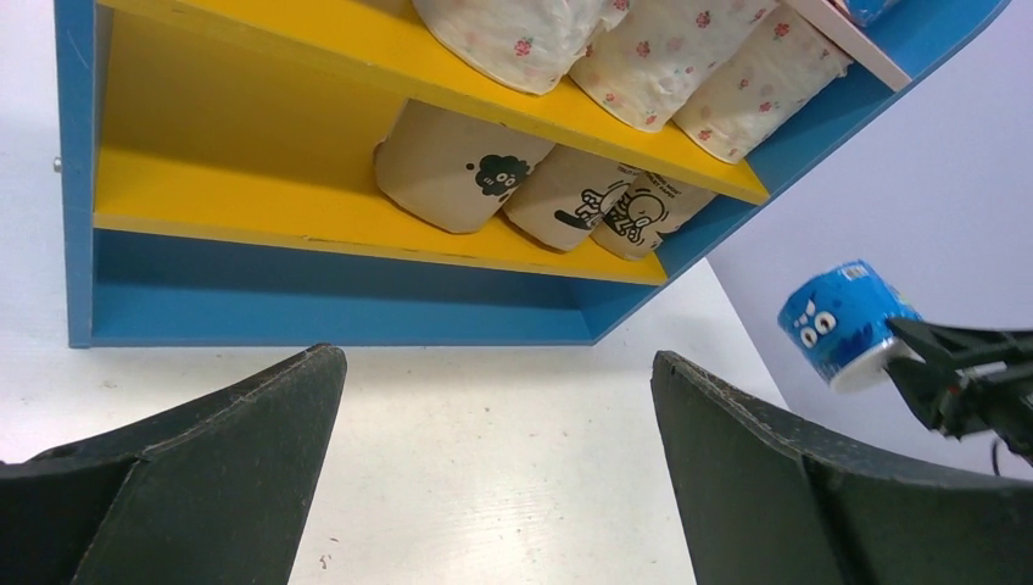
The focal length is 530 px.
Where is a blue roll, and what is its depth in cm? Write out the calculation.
Pixel: (833, 316)
Edges: (810, 279), (885, 362)
Apparent size = √((885 − 810)² + (362 − 279)²) = 112 px
Real size ≈ 10.9 cm
Distance = focal length × real size ÷ apparent size = 530 × 10.9 ÷ 112 = 51.6 cm
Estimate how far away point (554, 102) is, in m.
0.338
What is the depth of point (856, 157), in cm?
83.1
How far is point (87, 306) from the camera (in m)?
0.329
